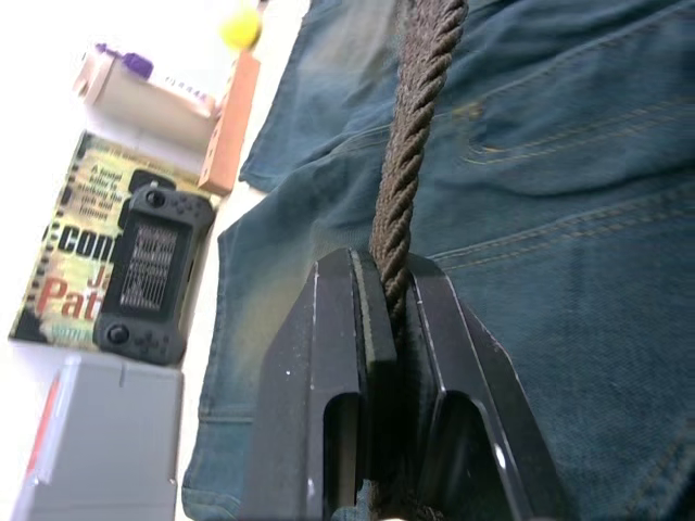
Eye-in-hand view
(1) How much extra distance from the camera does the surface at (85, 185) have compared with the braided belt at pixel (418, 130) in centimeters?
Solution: about 42.1 cm
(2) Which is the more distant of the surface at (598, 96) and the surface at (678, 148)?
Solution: the surface at (598, 96)
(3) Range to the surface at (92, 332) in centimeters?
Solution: about 45.5 cm
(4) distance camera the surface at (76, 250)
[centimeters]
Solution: about 48.8 cm
